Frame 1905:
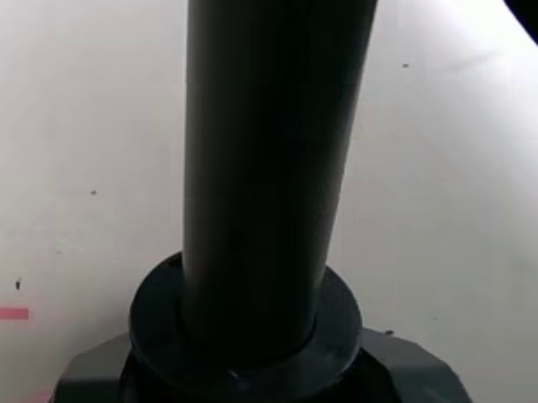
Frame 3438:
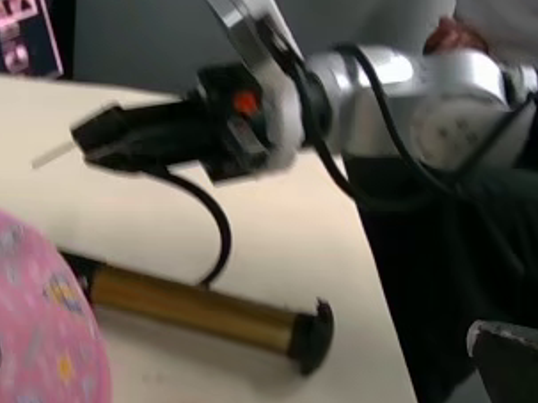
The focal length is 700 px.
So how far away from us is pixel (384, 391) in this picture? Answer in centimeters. 41.2
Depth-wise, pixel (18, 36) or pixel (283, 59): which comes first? pixel (283, 59)
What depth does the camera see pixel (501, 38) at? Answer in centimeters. 104.3
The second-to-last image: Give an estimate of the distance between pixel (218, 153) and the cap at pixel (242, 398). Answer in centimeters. 2.6
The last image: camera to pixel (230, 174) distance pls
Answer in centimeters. 39.4
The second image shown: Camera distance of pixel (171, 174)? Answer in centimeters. 40.7
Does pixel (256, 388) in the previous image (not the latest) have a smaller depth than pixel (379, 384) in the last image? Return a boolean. True
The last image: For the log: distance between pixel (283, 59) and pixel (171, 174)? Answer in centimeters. 9.7
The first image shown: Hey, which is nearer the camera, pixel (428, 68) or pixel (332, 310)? pixel (332, 310)
